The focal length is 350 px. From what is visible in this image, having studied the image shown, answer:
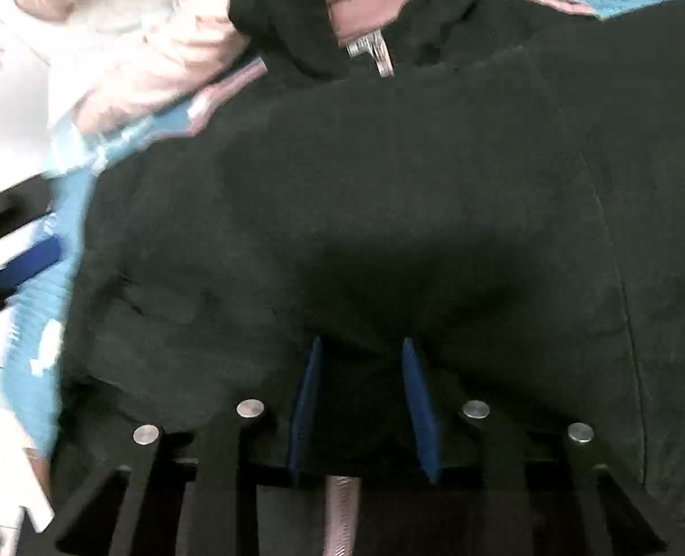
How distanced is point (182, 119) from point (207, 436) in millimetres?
465

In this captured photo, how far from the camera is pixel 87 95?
1.248ft

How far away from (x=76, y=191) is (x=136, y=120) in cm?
26.8

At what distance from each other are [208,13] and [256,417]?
402 millimetres

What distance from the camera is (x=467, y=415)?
0.253 ft

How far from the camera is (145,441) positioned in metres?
0.069

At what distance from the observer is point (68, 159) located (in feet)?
1.870

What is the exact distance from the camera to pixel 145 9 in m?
0.307

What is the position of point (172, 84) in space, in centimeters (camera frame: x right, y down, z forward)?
(-22.4, -24.8, 35.9)

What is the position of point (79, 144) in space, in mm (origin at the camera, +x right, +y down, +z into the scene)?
(-561, -270, 534)

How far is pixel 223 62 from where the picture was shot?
0.335 m

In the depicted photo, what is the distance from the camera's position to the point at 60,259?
47.6cm

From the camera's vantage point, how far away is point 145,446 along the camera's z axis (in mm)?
67

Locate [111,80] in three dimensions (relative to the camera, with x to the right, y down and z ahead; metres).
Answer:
(-0.348, -0.287, 0.367)

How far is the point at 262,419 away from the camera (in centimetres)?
8.1
